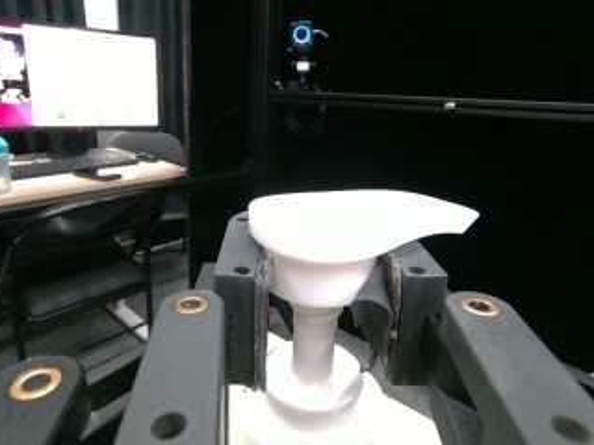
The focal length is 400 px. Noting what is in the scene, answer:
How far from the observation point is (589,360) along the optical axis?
39.16 inches

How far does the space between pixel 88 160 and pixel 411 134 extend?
1.10 meters

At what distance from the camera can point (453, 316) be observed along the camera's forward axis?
0.07 m

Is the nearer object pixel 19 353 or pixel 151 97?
pixel 19 353

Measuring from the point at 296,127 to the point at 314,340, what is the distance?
136.6cm

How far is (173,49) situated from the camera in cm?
218.6

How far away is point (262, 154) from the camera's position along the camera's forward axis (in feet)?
4.67

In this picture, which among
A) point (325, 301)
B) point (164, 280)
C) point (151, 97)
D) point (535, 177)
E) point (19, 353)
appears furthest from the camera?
point (164, 280)

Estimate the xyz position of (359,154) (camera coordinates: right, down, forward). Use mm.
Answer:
(194, -213, 1278)

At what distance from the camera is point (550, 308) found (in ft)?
3.36

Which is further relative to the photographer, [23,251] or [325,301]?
[23,251]

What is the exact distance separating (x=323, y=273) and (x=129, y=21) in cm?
231.1

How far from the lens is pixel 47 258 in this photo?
1268mm

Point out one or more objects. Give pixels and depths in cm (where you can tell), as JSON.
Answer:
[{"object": "black folding chair", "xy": [82, 264], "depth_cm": 129.9}, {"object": "desk", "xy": [21, 190], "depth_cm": 107.8}, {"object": "glowing blue ring", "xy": [301, 36]}]

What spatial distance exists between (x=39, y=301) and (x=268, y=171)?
0.83 m

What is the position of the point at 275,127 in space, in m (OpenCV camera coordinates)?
(-0.077, -0.340, 1.431)

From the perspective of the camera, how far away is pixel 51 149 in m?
1.56

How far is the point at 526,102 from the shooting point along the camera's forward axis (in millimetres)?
907
